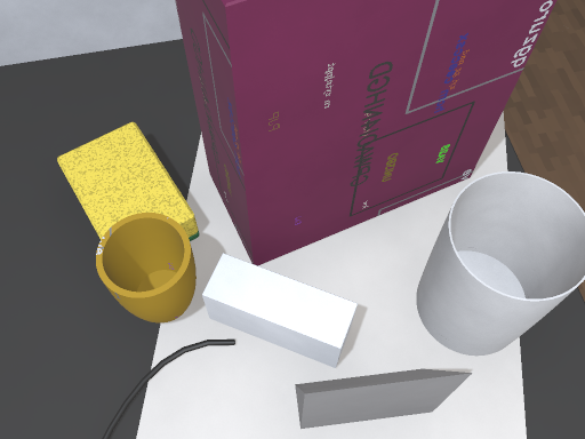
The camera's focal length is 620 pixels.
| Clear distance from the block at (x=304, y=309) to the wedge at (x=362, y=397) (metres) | 0.007 |
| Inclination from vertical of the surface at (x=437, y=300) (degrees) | 1 |
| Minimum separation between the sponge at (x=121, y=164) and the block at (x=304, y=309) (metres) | 0.040 |
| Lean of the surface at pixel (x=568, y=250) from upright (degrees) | 1 |
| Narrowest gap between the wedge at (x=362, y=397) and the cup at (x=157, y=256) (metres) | 0.085 |
